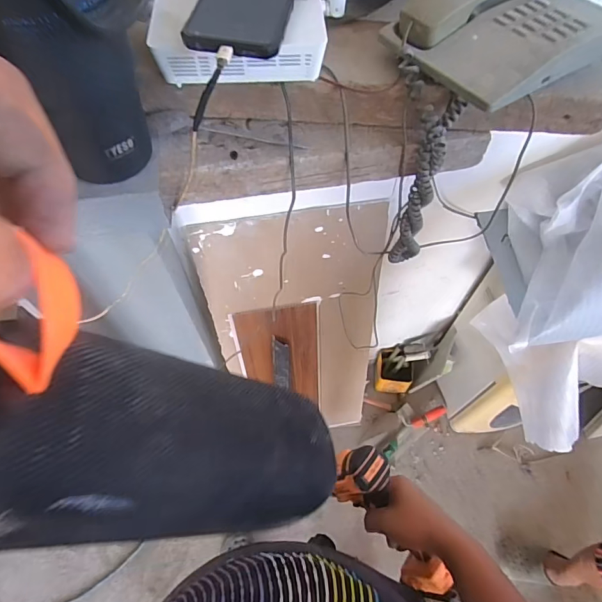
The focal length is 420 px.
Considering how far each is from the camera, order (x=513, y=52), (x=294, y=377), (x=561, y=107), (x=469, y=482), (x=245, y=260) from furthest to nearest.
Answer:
(x=469, y=482) > (x=294, y=377) > (x=245, y=260) > (x=561, y=107) > (x=513, y=52)

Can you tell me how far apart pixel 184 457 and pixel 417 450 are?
1401 millimetres

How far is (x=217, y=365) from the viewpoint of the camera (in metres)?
1.065

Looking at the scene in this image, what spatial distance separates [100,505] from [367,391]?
57.15 inches

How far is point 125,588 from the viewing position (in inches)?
50.18

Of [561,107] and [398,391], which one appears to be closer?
[561,107]

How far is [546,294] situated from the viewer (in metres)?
0.763

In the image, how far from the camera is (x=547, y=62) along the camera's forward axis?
36.1 cm

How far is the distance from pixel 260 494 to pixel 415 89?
1.237ft

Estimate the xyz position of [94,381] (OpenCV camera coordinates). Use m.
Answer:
(-0.076, 0.030, 0.159)

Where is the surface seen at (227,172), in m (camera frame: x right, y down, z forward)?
(-0.072, -0.125, 0.413)

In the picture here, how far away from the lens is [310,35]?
14.72 inches

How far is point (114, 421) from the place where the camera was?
0.156 m

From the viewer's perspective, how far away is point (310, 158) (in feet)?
1.394

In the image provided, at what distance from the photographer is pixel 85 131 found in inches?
13.12

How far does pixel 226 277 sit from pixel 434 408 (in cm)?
95.3

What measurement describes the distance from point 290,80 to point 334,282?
593 millimetres

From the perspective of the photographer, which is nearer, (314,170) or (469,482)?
(314,170)

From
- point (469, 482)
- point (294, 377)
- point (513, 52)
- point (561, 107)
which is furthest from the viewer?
point (469, 482)

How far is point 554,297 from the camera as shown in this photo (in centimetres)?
74.5

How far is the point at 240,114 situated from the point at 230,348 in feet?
2.330

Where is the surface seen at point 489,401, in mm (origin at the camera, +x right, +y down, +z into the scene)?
(584, 311, 1306)

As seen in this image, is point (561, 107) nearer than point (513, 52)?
No
